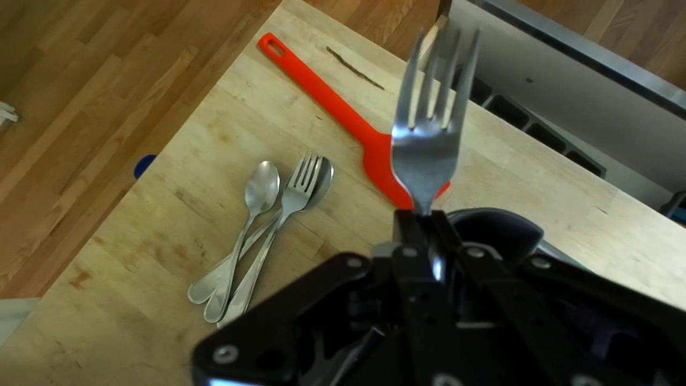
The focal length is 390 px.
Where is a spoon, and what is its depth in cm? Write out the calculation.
Pixel: (263, 183)
Opposite edges: (211, 322), (272, 163)
Size in pixels = √((272 - 211)² + (322 - 163)²) = 170 px
True size ≈ 16.7 cm
Distance from the camera = focal length · true size / size in pixels = 390 · 16.7 / 170 = 38.3 cm
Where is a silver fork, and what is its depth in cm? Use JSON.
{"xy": [425, 143], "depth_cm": 15.7}
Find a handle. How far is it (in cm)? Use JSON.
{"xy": [270, 44], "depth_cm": 44.3}
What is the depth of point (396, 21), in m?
1.437
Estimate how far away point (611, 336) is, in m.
0.101
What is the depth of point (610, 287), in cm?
10.8
